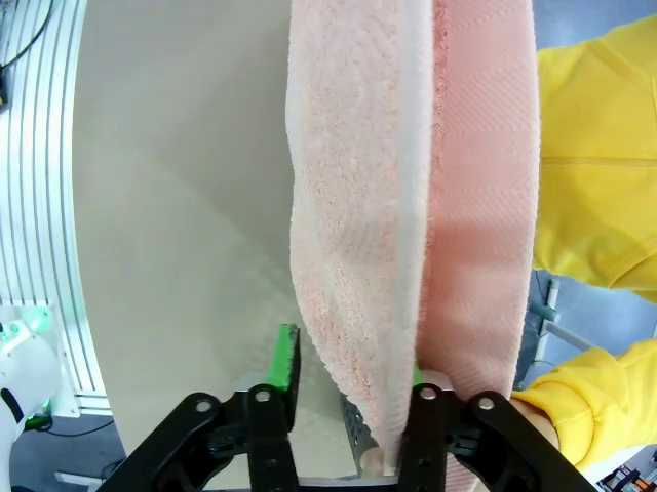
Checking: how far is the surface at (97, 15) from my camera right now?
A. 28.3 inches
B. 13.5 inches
B

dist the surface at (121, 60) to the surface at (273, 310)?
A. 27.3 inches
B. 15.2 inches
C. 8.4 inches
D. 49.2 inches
B

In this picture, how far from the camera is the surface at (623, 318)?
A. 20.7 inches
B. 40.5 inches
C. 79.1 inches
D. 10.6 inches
C

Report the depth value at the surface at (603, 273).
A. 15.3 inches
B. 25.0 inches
A

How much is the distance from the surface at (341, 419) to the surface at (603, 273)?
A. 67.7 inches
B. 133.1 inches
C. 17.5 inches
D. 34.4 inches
C

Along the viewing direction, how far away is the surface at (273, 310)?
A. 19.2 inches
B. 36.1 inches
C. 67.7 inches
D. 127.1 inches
A

